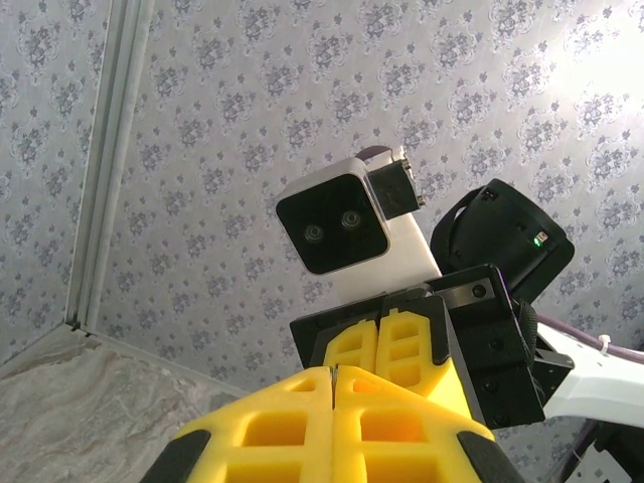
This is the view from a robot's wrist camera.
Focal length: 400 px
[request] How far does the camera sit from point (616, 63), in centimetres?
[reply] 55.7
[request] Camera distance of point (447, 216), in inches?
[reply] 10.5
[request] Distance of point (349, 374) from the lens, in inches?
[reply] 3.3
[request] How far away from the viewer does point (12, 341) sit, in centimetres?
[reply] 65.2
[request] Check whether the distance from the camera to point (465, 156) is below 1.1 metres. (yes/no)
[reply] yes
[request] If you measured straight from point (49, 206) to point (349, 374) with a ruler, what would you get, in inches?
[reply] 27.4
